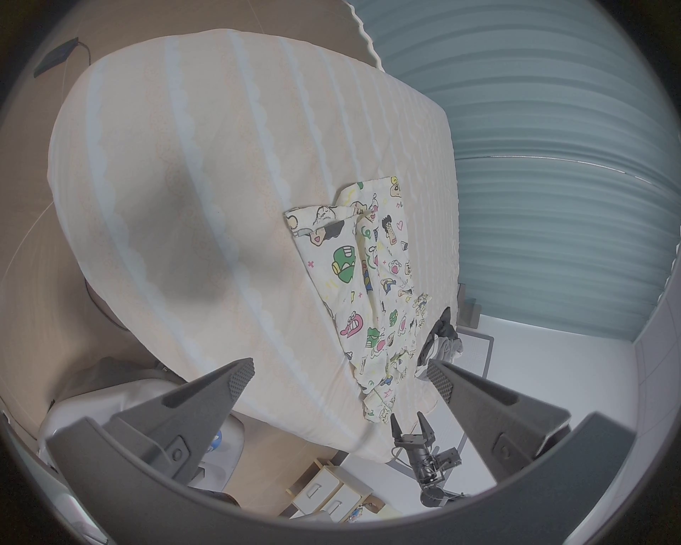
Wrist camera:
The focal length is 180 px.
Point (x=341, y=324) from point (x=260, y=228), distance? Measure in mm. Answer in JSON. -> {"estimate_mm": 175}
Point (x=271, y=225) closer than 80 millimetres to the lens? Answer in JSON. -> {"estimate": false}
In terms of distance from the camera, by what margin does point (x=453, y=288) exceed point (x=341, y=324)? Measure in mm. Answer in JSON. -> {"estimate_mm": 984}
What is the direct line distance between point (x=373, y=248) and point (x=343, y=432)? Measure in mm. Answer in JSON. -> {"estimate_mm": 448}
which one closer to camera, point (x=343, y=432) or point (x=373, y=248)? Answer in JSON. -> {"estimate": "point (x=373, y=248)"}
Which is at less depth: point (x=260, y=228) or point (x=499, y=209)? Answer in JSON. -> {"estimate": "point (x=260, y=228)"}
